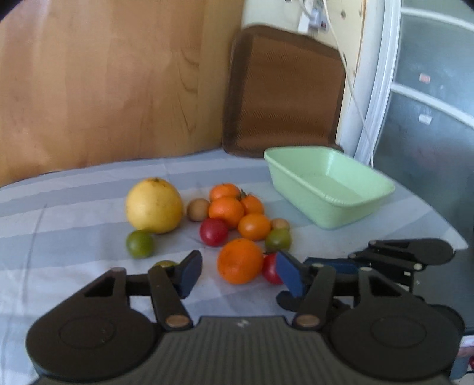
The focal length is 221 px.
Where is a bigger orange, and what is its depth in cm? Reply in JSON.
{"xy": [240, 261], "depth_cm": 17.4}
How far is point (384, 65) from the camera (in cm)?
45.0
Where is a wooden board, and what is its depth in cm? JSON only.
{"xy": [103, 83], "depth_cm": 28.7}
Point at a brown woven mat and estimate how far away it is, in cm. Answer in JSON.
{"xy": [284, 101], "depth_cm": 48.4}
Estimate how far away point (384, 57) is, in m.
0.442
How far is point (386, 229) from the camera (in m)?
0.288
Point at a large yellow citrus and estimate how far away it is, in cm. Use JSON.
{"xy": [154, 206], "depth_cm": 20.4}
